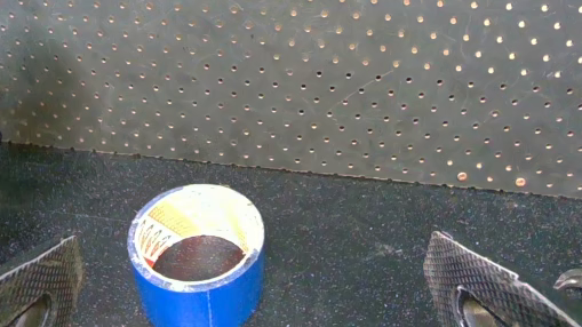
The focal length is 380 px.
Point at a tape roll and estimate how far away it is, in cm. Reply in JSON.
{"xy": [196, 212], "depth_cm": 27.8}
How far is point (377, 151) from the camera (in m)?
0.349
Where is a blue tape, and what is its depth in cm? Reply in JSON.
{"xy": [199, 304], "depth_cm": 20.8}
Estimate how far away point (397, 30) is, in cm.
30.4
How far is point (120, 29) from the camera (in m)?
0.346
